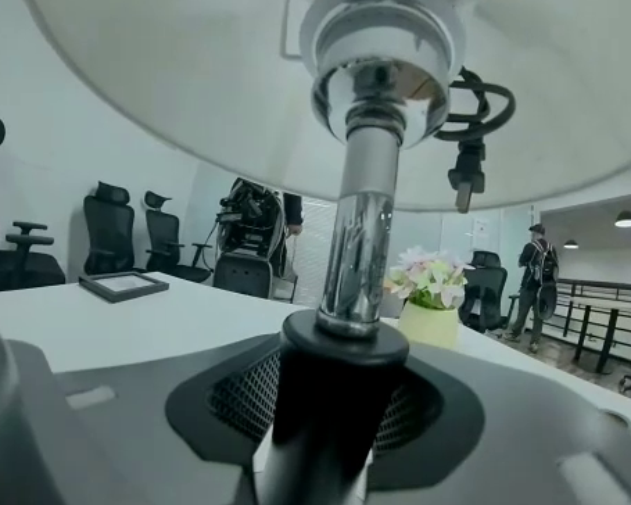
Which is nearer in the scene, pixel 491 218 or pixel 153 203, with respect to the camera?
pixel 153 203

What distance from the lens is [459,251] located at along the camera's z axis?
230.1cm

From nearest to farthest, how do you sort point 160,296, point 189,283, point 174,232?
point 160,296 < point 189,283 < point 174,232

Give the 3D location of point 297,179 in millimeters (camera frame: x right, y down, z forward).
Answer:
(-14, -53, 148)

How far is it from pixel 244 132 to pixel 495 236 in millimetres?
3302

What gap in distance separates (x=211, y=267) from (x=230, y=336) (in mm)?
2329

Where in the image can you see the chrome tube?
[359,230]

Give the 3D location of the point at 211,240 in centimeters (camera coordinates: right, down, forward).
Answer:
(-124.8, -12.9, 239.7)

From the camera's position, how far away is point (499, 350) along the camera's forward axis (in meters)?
0.323

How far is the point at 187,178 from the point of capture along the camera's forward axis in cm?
241.8

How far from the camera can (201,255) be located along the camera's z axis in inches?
91.59

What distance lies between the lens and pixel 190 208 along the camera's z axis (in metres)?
2.454

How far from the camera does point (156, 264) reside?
1.780 metres

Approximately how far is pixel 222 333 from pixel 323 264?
209.2 cm

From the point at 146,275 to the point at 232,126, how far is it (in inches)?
19.38

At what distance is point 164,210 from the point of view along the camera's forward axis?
2.119 metres

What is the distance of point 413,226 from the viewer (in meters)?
2.323

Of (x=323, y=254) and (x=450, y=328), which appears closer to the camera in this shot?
(x=450, y=328)
